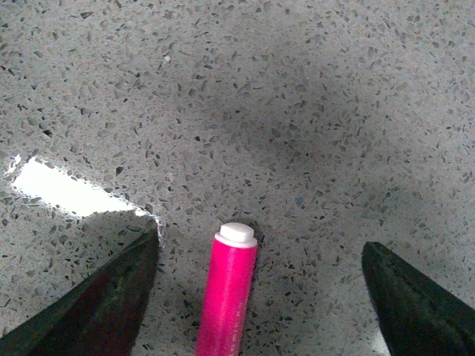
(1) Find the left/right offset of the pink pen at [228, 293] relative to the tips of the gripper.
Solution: 1.1 centimeters left, more or less.
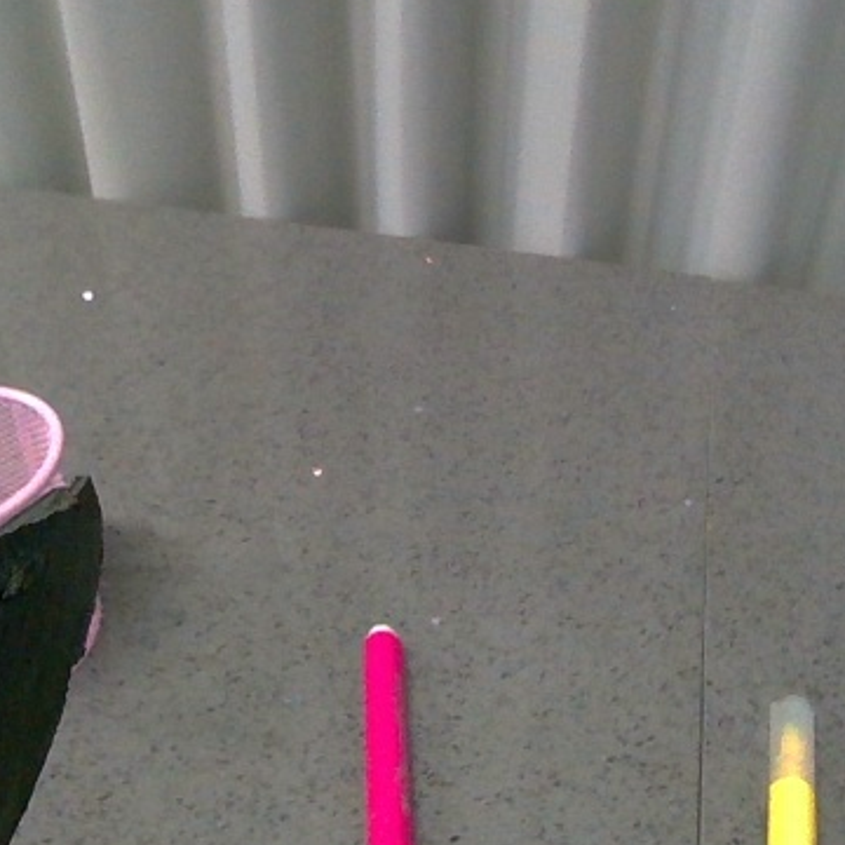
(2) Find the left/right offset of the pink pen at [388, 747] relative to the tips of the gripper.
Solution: 1.4 centimeters left, more or less.
